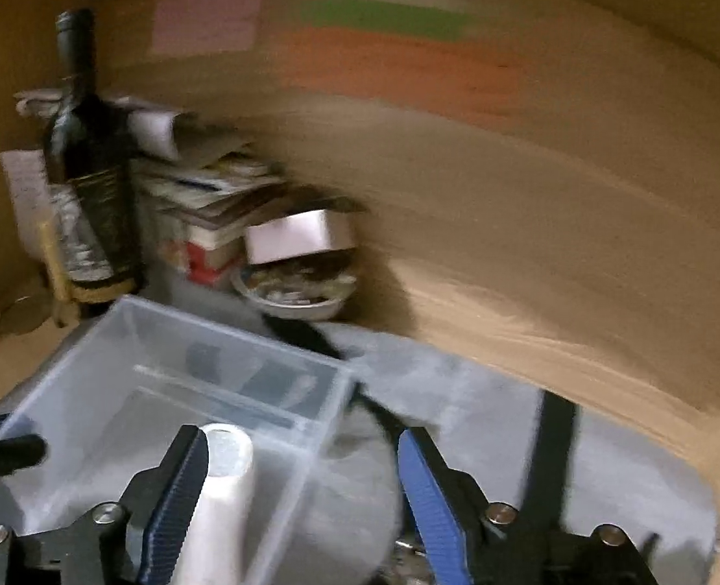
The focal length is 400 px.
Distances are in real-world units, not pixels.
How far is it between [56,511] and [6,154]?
36.7 centimetres

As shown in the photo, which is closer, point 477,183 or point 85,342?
point 85,342

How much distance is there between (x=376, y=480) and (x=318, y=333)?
0.139m

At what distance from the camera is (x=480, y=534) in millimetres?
70

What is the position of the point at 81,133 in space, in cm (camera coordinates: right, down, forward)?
(-19.8, -12.6, 22.5)

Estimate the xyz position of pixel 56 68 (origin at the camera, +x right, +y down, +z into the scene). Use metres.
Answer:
(-0.336, -0.281, 0.310)

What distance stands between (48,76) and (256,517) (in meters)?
0.502

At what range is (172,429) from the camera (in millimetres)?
248

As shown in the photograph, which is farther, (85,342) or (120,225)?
(120,225)

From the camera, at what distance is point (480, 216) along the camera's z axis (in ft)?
1.099

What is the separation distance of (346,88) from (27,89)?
13.93 inches

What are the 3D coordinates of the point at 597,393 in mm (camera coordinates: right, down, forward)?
(250, 94, 351)

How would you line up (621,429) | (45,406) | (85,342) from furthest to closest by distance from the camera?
(621,429) → (85,342) → (45,406)

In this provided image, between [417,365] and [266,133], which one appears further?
[266,133]

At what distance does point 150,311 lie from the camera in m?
0.238

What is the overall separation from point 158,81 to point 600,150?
0.462 meters

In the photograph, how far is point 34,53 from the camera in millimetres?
273

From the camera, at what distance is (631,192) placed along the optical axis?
26.5 cm

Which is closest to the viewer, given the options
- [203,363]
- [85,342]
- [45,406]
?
[45,406]

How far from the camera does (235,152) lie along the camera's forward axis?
1.229 feet

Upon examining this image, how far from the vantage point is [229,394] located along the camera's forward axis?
0.266 meters

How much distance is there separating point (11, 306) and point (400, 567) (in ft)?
1.569

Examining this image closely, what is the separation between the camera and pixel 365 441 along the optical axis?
27.3 centimetres
